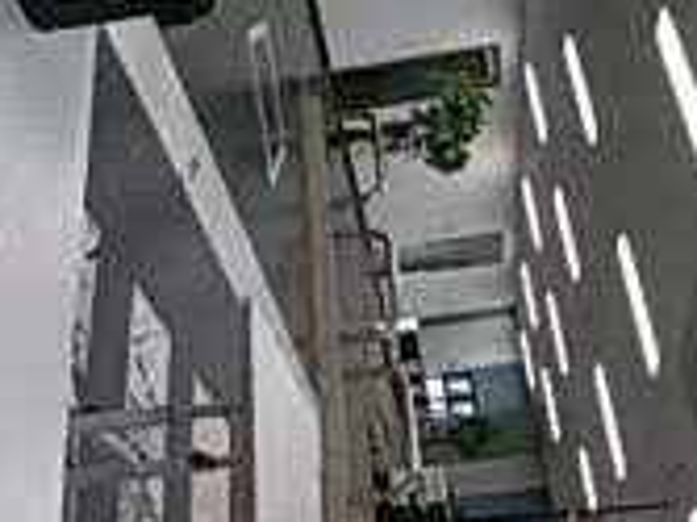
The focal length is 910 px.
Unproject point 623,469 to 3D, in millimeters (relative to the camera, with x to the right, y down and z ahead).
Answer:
(2662, 2039, 8871)

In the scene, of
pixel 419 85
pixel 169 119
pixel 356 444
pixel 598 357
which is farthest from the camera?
pixel 419 85

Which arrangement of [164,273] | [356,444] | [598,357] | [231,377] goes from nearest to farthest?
[164,273], [231,377], [356,444], [598,357]

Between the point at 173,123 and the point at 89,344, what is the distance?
1.638m

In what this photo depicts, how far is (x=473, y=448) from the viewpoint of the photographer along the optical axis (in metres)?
12.821

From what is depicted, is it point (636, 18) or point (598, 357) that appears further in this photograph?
point (598, 357)

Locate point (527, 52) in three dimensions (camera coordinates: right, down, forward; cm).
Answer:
(194.3, -227.5, 1027.8)

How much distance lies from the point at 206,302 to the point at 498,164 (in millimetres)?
7476

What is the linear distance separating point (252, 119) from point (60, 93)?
5.575 metres

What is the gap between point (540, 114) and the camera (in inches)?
413.69

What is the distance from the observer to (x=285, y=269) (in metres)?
6.627

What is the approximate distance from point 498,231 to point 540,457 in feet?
10.871

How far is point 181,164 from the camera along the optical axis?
13.704ft

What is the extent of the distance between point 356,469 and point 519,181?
4.909 m

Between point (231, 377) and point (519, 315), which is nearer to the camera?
point (231, 377)

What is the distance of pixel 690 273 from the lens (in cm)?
619.5

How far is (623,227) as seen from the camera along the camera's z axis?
788.4cm

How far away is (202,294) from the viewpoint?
4200mm

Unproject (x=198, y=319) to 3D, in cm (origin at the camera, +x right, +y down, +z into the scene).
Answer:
(-67.7, 26.4, 402.1)

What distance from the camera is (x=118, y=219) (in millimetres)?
3210

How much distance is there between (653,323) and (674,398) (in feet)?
2.093

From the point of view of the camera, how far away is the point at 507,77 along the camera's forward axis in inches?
409.44

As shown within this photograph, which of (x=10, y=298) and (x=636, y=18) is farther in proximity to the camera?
(x=636, y=18)
